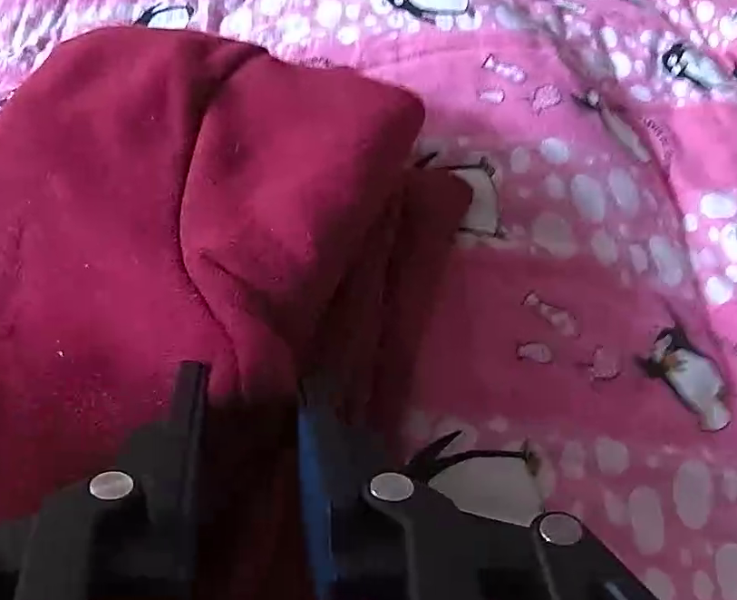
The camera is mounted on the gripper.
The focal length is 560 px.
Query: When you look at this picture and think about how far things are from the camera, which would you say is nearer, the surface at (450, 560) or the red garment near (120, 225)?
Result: the surface at (450, 560)
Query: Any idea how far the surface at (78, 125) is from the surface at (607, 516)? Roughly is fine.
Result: 9 inches
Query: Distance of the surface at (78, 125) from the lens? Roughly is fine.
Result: 7 inches
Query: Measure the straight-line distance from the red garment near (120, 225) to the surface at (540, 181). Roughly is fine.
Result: 7 inches
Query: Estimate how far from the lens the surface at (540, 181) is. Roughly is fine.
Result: 9 inches
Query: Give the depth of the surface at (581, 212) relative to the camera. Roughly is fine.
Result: 9 inches
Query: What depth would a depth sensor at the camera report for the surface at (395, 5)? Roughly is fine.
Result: 12 inches
